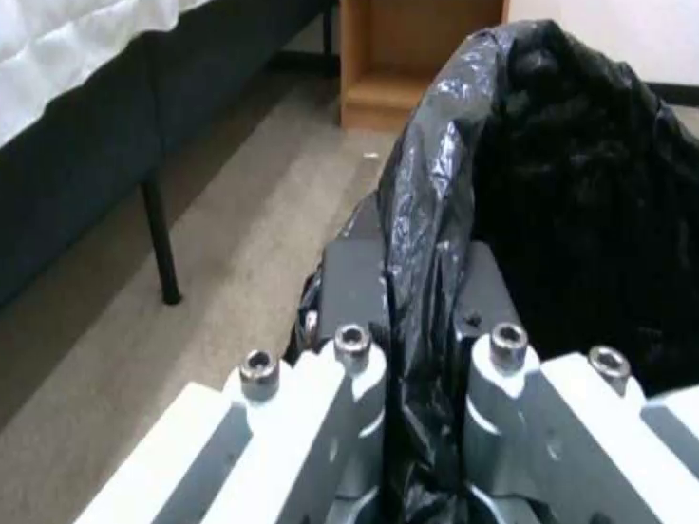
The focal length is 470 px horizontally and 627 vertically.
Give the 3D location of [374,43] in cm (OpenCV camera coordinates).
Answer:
(7.8, -51.1, 141.9)

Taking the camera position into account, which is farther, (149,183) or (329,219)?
(329,219)

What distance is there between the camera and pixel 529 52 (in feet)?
0.490

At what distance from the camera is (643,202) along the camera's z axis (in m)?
0.197

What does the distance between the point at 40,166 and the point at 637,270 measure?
493 mm

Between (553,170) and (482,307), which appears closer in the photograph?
(482,307)

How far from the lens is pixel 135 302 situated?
74.9 centimetres

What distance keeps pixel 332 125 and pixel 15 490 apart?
0.911m

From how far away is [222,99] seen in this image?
0.802 m

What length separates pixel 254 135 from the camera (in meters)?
1.199

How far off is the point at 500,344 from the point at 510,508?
0.026 m

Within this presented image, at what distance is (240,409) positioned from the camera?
8.4 centimetres

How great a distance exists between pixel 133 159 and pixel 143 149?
25 mm

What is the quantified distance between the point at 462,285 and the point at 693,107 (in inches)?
62.93

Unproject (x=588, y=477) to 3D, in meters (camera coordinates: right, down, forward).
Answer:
(0.035, 0.024, 0.068)

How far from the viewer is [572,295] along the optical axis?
212mm

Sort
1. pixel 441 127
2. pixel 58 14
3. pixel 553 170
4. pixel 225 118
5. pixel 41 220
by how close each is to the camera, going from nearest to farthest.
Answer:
pixel 441 127 < pixel 553 170 < pixel 58 14 < pixel 41 220 < pixel 225 118

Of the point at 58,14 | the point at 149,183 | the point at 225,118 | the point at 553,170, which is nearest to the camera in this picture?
the point at 553,170

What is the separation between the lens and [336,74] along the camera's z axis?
1532 mm

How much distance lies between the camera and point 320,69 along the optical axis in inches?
61.36

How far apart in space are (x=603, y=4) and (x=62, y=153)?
4.575ft

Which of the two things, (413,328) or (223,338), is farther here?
(223,338)

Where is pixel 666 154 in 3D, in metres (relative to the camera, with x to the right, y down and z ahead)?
(0.130, -0.033, 0.186)
